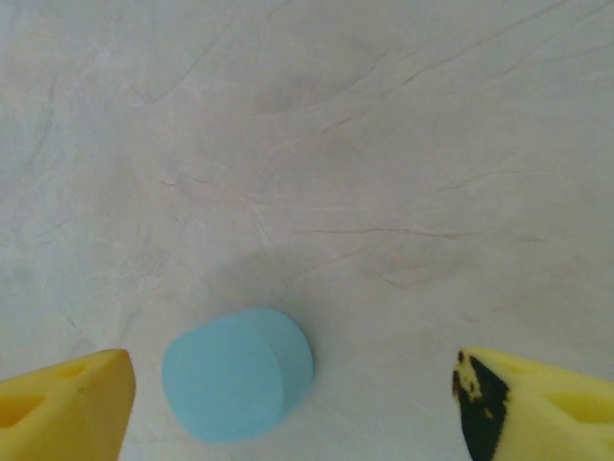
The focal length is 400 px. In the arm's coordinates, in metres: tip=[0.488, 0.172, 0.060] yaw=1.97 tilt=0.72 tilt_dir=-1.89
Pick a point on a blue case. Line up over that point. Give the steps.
Blue case: pixel (237, 373)
Going straight down, the gripper lands at: (367, 325)
Gap right in the picture: about -0.035 m
Gap up in the picture: about -0.016 m
Picture right, in the arm's axes = (cos(yaw), sin(yaw)) = (cos(1.97), sin(1.97)) = (-0.389, 0.921)
Picture up, in the arm's axes = (-sin(yaw), cos(yaw)) = (-0.921, -0.389)
Move = gap right * picture right + gap up * picture up = -0.035 * (-0.389, 0.921) + (-0.016) * (-0.921, -0.389) = (0.028, -0.026) m
Goal = tip + move = (0.488, 0.172) + (0.028, -0.026) = (0.516, 0.146) m
Length of the move = sqrt(0.028^2 + (-0.026)^2) = 0.038 m
Lined up before the move (within 0.02 m)? 0.038 >= 0.02, so no
